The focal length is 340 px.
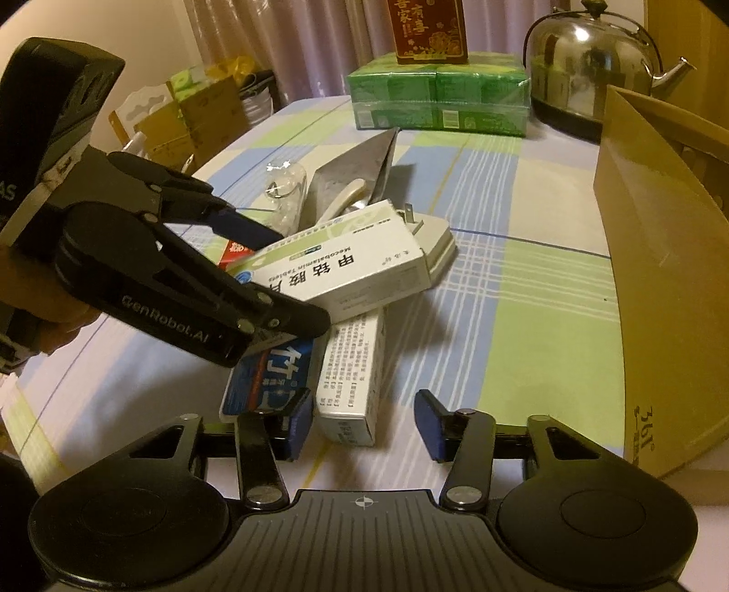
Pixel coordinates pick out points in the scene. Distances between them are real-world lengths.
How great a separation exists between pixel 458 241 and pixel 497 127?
0.252 metres

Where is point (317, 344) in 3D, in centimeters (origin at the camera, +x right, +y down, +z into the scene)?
(-2.4, 1.5, 18.0)

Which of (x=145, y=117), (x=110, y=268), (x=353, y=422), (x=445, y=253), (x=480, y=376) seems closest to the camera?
(x=110, y=268)

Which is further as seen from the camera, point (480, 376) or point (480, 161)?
point (480, 161)

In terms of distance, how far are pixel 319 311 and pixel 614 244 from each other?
244 millimetres

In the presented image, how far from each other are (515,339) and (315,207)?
18.4 cm

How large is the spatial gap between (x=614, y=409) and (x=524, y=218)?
0.191m

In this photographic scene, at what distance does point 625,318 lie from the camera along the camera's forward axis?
184mm

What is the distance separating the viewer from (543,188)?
30.8cm

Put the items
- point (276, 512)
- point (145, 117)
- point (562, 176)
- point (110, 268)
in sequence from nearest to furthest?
point (276, 512)
point (110, 268)
point (562, 176)
point (145, 117)

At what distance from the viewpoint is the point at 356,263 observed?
17.3 cm

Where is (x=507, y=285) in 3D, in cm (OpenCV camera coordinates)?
(10.6, -2.2, 23.4)

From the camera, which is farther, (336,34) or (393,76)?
(336,34)

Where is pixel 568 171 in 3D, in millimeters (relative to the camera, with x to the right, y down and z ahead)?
(245, -171, 324)

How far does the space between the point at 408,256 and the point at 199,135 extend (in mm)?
1140

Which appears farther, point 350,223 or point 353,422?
point 350,223

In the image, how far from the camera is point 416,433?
177 mm

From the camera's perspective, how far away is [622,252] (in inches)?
7.97

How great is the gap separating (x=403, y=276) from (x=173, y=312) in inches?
4.30

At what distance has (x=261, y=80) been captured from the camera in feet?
3.937

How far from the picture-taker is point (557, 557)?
3.7 centimetres

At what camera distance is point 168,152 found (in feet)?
3.095

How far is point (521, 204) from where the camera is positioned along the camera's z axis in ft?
0.970
